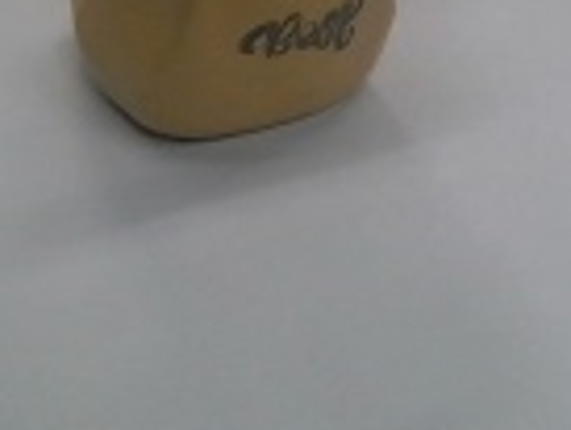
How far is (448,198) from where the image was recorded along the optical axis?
0.226m

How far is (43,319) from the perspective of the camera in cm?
18.4

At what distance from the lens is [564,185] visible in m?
0.236

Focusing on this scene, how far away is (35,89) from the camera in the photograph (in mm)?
230

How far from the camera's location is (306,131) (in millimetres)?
235

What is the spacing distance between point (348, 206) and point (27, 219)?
0.075 meters

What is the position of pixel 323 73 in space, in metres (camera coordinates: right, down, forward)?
(0.009, -0.035, 0.222)

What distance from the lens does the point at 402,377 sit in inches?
7.38

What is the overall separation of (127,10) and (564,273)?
119mm

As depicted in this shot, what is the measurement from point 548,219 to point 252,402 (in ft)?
0.305

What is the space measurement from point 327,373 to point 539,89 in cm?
12.3

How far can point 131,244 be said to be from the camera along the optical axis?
7.87 inches

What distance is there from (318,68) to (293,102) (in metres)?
0.010

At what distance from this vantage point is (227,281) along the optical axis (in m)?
0.197

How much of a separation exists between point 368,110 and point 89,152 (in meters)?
0.076

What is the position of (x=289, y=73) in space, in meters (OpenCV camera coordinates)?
(0.001, -0.034, 0.214)

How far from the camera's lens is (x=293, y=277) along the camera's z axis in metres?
0.201

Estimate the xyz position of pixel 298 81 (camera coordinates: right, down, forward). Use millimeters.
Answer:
(3, -33, 218)
